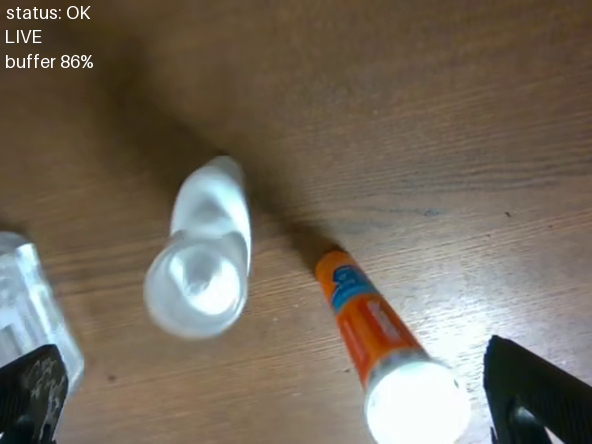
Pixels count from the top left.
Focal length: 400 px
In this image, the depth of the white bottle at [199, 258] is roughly fourteen centimetres.
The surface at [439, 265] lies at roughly twenty-eight centimetres from the camera.
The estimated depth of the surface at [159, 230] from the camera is twenty-five centimetres.
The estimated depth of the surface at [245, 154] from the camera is twenty-five centimetres.
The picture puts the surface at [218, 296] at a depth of fourteen centimetres.
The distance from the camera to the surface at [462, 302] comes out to twenty-eight centimetres.
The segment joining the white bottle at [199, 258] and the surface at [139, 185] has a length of thirteen centimetres.
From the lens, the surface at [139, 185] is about twenty-four centimetres away.
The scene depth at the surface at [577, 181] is twenty-seven centimetres.
